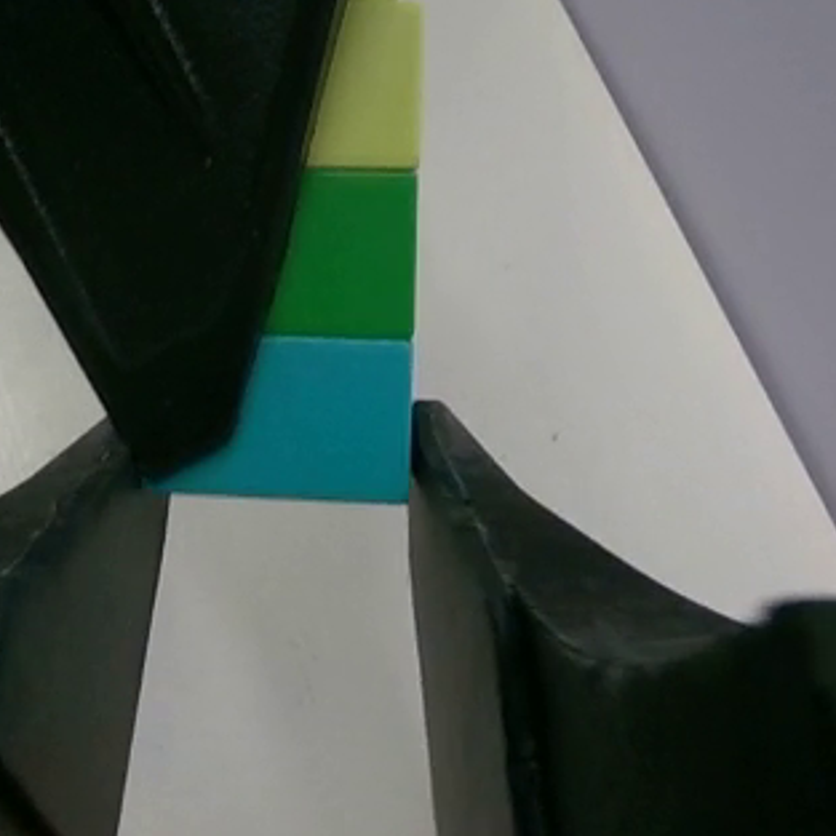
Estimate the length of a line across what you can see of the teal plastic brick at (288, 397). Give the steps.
Real span: about 1.9 cm
Opposite edges: (285, 498), (291, 338)
Span in the image = sqrt((291 - 285)^2 + (498 - 338)^2) = 160 px
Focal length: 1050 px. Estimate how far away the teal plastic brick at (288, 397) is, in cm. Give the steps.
Distance from the camera = focal length * real span / span in the image = 1050 * 1.9 / 160 = 12.5 cm
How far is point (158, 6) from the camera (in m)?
0.104
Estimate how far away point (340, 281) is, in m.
0.117
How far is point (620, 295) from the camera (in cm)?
56.8
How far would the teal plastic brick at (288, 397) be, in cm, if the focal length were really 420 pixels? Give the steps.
Distance from the camera = focal length * real span / span in the image = 420 * 1.9 / 160 = 5.0 cm
